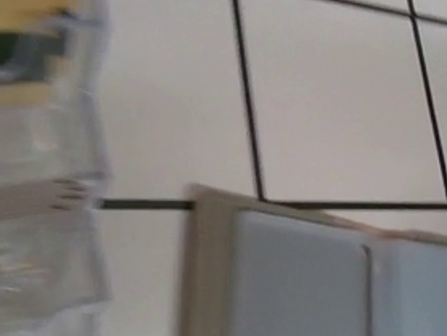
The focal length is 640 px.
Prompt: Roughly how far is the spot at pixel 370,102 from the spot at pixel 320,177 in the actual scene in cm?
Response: Around 5.0 centimetres

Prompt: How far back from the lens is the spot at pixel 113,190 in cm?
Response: Around 22.4 centimetres

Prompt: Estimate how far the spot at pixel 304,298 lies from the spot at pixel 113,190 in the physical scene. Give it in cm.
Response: Around 7.7 centimetres

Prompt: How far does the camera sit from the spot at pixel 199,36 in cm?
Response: Around 26.0 centimetres

